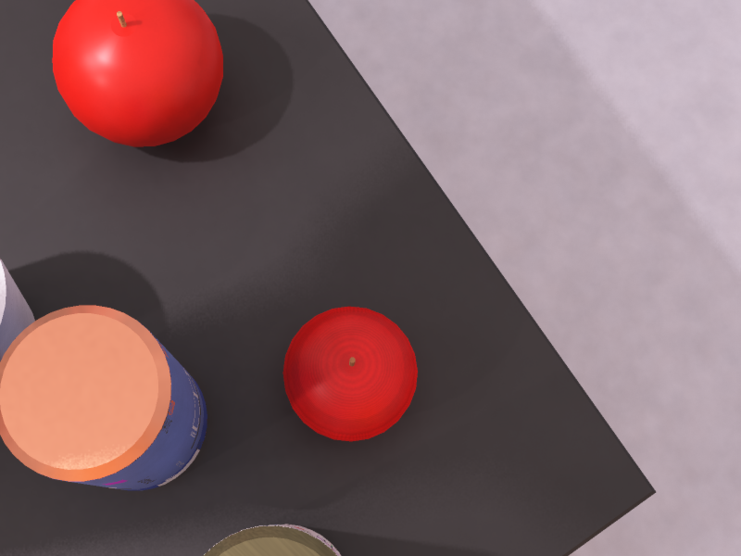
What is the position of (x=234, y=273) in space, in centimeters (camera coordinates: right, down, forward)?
(-7.0, -0.2, 49.6)

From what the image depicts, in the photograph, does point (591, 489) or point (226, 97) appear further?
point (226, 97)

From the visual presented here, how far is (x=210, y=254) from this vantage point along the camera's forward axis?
49.8cm

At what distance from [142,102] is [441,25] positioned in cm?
91.4

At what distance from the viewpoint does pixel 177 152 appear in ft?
1.675

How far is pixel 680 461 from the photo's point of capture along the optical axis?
117.5 centimetres

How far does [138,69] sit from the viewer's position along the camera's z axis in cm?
44.4

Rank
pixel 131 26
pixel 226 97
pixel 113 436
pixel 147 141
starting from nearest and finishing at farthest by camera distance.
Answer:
pixel 113 436 → pixel 131 26 → pixel 147 141 → pixel 226 97

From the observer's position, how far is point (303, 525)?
0.467m

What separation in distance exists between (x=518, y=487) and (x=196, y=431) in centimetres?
15.9

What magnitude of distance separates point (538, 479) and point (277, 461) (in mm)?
129

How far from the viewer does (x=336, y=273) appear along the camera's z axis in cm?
49.8

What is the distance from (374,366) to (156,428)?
0.360 ft

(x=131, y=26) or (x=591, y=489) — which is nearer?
(x=131, y=26)

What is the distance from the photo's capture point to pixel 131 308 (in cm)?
48.9

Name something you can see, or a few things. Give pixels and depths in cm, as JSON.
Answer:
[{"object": "can", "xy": [99, 401], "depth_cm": 35.7}]

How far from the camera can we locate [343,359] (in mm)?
429

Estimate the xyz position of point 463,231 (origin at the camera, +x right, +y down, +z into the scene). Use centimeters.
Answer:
(4.9, -2.5, 50.7)
